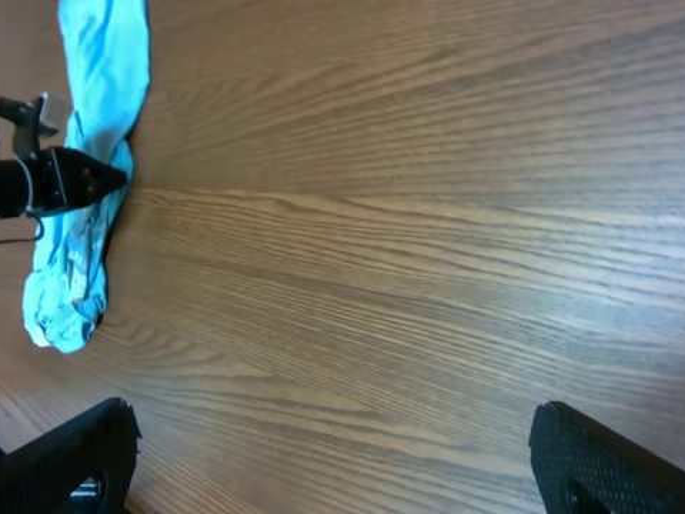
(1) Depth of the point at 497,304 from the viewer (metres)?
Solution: 0.314 m or so.
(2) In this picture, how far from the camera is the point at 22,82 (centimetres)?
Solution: 83.2 cm.
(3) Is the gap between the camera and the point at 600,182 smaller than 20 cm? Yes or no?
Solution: No.
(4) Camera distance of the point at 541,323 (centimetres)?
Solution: Maybe 29.7 cm.
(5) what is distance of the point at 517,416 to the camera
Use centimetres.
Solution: Roughly 29.9 cm.
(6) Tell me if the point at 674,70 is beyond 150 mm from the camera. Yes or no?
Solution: Yes.
